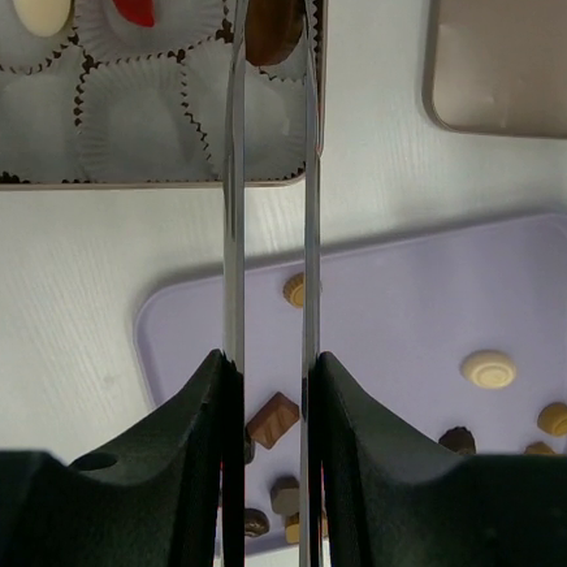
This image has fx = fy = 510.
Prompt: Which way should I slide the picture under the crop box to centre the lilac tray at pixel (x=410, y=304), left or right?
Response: Left

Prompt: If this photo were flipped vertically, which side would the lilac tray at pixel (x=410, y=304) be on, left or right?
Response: Right

